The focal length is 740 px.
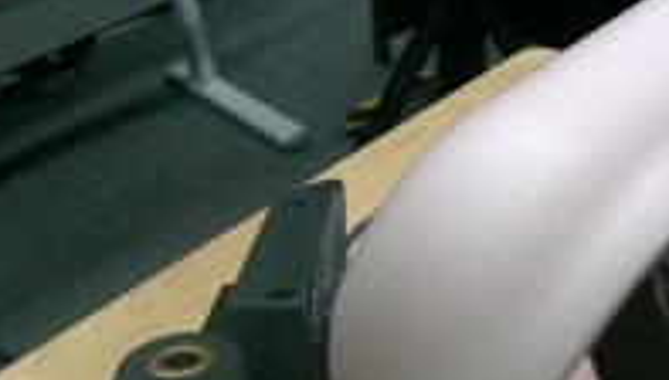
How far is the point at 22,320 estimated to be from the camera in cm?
141.2

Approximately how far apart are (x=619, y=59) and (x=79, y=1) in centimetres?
175.8

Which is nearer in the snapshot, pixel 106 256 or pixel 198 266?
pixel 198 266

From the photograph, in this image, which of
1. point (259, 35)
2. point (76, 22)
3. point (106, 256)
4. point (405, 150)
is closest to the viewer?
point (405, 150)

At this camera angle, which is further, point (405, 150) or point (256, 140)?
point (256, 140)

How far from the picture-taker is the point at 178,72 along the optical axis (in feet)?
6.570

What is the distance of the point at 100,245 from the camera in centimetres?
155.4

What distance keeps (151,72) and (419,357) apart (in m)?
2.094

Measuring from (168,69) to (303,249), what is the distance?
2.003m

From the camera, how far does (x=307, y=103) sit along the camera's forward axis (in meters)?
1.922

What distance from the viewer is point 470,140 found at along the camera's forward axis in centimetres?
8.0

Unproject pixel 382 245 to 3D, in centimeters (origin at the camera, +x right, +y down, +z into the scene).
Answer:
(0.5, 0.6, 8.1)

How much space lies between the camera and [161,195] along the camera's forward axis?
5.468ft

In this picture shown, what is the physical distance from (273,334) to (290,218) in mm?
25

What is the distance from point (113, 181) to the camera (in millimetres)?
1719

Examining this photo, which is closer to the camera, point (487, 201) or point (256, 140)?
point (487, 201)

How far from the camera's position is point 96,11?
1738 millimetres

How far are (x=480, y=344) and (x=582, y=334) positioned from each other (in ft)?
0.033

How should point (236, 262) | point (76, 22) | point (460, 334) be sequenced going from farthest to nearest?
point (76, 22)
point (236, 262)
point (460, 334)

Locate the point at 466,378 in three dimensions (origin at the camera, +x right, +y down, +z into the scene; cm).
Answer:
(1.3, 1.9, 7.2)

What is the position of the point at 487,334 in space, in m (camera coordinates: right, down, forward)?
(0.015, 0.014, 0.071)

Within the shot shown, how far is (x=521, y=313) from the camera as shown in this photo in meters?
0.070

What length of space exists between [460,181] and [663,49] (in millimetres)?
31
